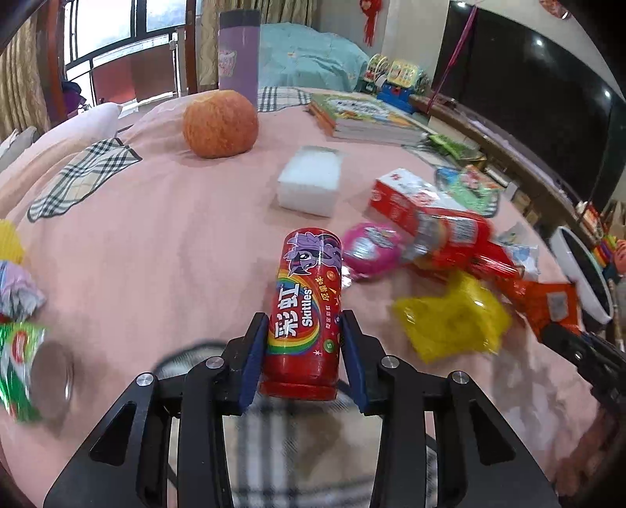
What depth would a depth sensor at the camera report for the surface at x=100, y=195, in centimetres? Round it. Just the number.
19

I'd like the distance from the camera to the pink bed near x=156, y=235. (Unit: centimetres) Round it. Just the number.
17

Please report the distance between the lens and the surface at x=221, y=223. (Unit: centimetres) Round it. Just the number.
18

How far does the camera sit from the surface at x=106, y=254, in centimetres? Round it. Just the number.
15

What's the length of the vector from the surface at x=198, y=328 to the pink bed near x=156, y=235, in centimetres? Round it. Just the number.
9

How far would I have to move to get from the surface at x=162, y=90 to the surface at x=221, y=223 in a straight line, in centimetres? Round it. Just the number.
366

Please compute the straight-line distance between the surface at x=294, y=286 and the surface at x=331, y=249. (Unit: centimetres) Round it. Just the number.
3

Which is closer: the surface at x=198, y=328, the surface at x=162, y=90?
surface at x=198, y=328

